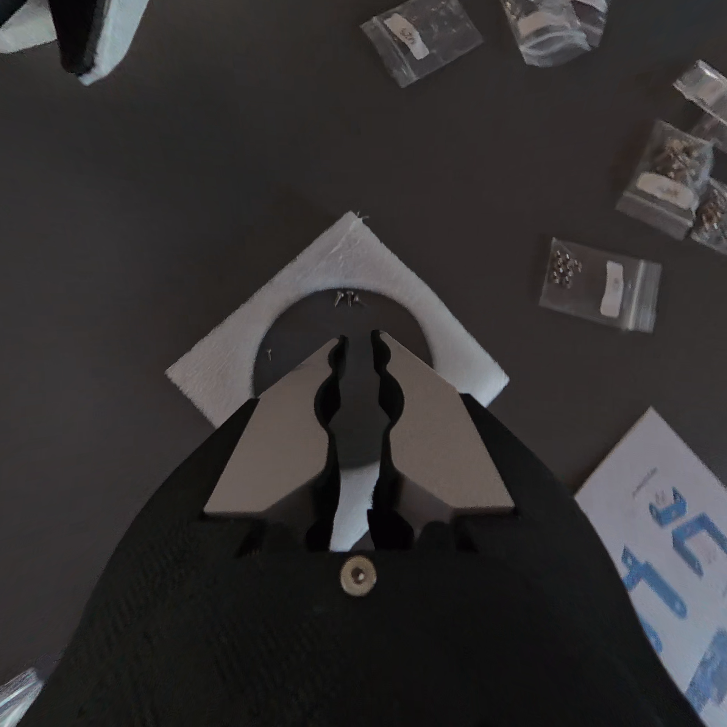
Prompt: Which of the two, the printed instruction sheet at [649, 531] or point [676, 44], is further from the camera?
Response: point [676, 44]

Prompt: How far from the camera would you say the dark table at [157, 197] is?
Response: about 16 cm

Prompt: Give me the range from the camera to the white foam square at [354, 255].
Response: about 15 cm

